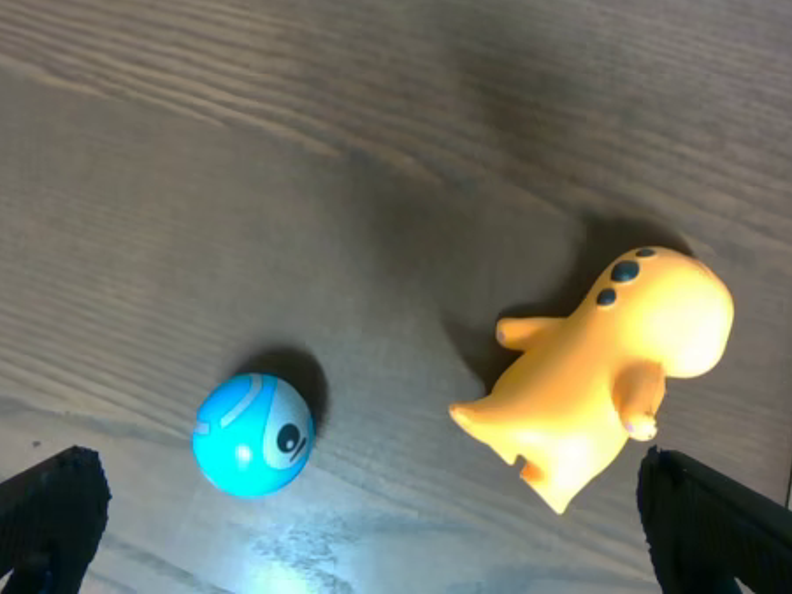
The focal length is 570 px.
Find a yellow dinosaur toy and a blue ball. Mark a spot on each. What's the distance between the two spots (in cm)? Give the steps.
Yellow dinosaur toy: pixel (575, 399), depth ≈ 25.6 cm
Blue ball: pixel (253, 429), depth ≈ 26.1 cm
Offset in the image plane ≈ 14.6 cm
Depth offset = 26.1 - 25.6 = 0.5 cm
Distance = √(offset in the image plane² + depth offset²) = √(14.6² + 0.5²) = 14.6 cm
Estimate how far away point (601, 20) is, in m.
0.35
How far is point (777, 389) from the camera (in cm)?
31.0
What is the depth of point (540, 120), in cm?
34.2
